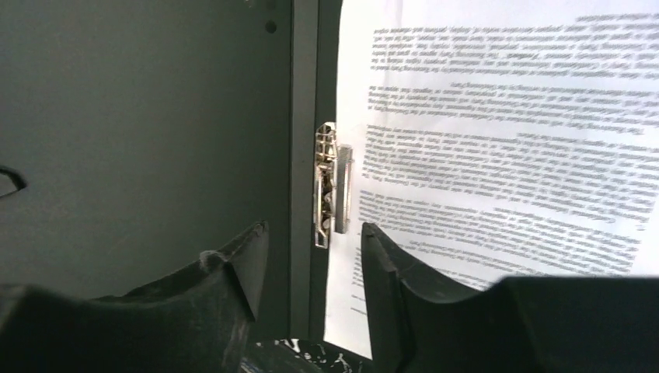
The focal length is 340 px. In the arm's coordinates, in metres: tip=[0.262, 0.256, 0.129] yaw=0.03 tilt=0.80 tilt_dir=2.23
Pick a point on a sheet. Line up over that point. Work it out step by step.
Sheet: at (497, 102)
Where the gripper would land: (396, 181)
Offset right in the picture ≈ 0.060 m
Offset up in the picture ≈ 0.054 m
Picture right, in the arm's axes = (cos(yaw), sin(yaw)) = (cos(0.03), sin(0.03)) = (1.000, 0.030)
Picture up, in the arm's axes = (-sin(yaw), cos(yaw)) = (-0.030, 1.000)
Move = offset right × picture right + offset up × picture up = 0.060 × (1.000, 0.030) + 0.054 × (-0.030, 1.000) = (0.058, 0.056) m
Target = tip + move = (0.262, 0.256) + (0.058, 0.056) = (0.320, 0.312) m
Length of the move = √(0.058² + 0.056²) = 0.081 m
Already lined up (within 0.02 m)? 0.081 ≥ 0.02, so no
